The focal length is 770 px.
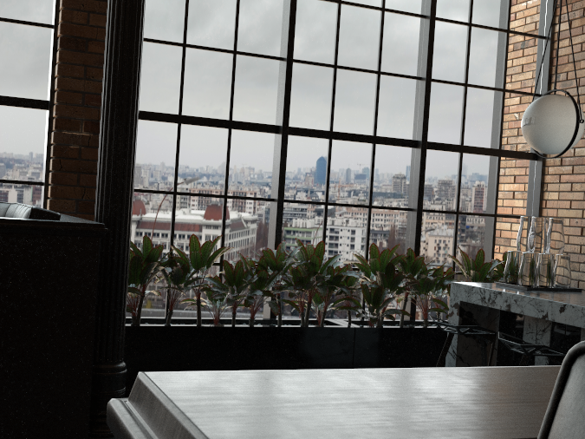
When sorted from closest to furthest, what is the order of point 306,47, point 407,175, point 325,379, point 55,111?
point 325,379 < point 55,111 < point 306,47 < point 407,175

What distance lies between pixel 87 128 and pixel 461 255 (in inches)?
122

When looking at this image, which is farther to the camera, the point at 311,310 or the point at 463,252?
the point at 463,252

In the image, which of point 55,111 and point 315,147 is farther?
point 315,147

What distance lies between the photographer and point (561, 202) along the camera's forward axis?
658 cm

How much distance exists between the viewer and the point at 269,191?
19.2 feet

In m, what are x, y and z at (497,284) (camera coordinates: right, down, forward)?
(1.21, 0.38, 4.64)

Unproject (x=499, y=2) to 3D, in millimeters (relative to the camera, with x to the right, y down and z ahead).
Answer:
(1759, -1848, 6636)

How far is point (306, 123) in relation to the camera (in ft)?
19.5

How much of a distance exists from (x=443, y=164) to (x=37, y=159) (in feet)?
10.7

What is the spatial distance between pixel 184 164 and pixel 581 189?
324 centimetres

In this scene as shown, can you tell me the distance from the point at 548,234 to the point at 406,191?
190 centimetres

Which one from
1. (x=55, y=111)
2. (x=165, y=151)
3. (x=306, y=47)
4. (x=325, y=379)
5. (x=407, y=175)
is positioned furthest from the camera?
(x=407, y=175)

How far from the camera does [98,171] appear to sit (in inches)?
162

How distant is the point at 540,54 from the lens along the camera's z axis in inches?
269

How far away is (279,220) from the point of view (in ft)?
19.0

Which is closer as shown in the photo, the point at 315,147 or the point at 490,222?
the point at 315,147

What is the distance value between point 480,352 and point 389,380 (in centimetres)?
433

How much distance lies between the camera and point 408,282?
5.85m

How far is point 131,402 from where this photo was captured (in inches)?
18.0

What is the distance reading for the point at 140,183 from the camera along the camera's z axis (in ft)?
17.9

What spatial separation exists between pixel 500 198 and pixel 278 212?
2.11 m

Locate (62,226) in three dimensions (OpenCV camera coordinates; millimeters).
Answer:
(-946, 27, 3124)
